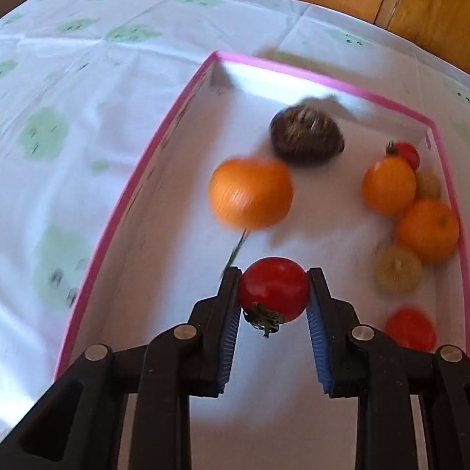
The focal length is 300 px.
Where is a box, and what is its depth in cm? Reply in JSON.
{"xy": [124, 202], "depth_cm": 12.6}
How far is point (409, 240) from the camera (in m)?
0.152
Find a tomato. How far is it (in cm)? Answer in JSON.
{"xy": [273, 288], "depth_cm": 10.1}
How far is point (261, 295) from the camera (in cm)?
10.0
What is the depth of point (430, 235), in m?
0.144
